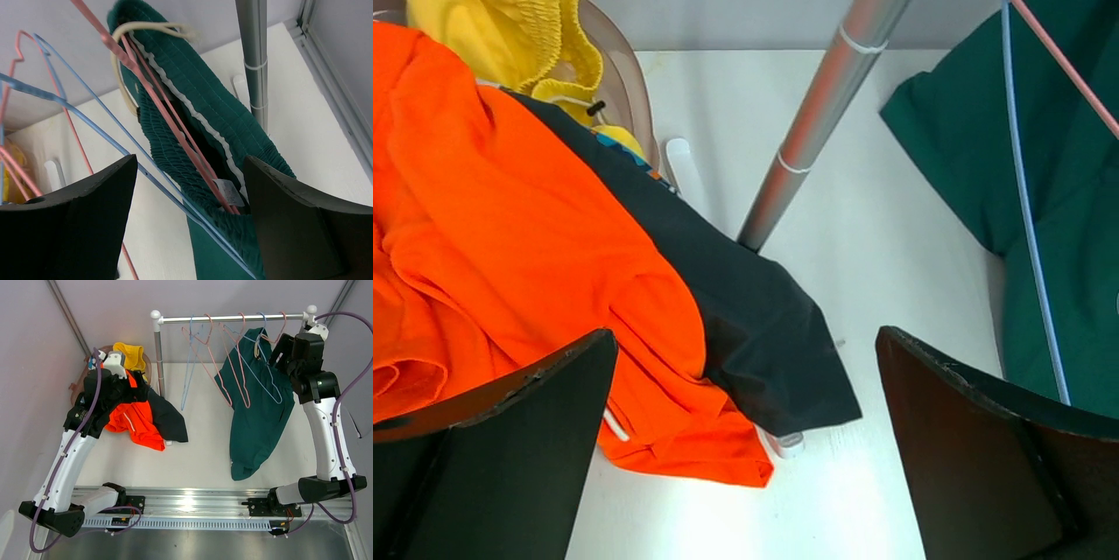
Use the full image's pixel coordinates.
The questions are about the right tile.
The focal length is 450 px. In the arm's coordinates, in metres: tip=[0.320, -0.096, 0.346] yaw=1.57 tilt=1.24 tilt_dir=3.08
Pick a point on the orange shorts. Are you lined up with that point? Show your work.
Orange shorts: at (513, 233)
Spot straight below the gripper: (700, 405)
Gap right in the picture ≈ -0.133 m
Gap up in the picture ≈ 0.099 m
Picture right, in the arm's axes = (cos(yaw), sin(yaw)) = (cos(1.57), sin(1.57)) = (0.001, 1.000)
Picture up, in the arm's axes = (-sin(yaw), cos(yaw)) = (-1.000, 0.001)
Move = gap right * picture right + gap up * picture up = -0.133 * (0.001, 1.000) + 0.099 * (-1.000, 0.001) = (-0.099, -0.133) m
Goal = tip + move = (0.320, -0.096) + (-0.099, -0.133) = (0.221, -0.229) m
Length of the move = sqrt((-0.099)^2 + (-0.133)^2) = 0.166 m
Lined up (within 0.02 m)? 0.166 >= 0.02, so no
